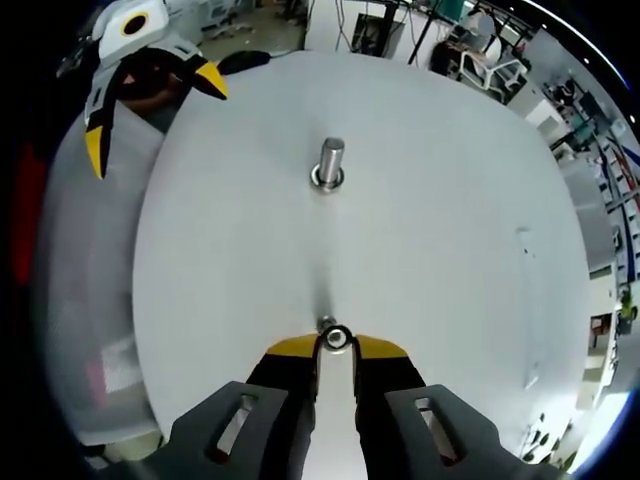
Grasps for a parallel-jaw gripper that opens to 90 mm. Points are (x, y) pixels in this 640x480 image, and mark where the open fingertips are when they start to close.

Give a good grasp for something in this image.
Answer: [[304, 152], [357, 179]]

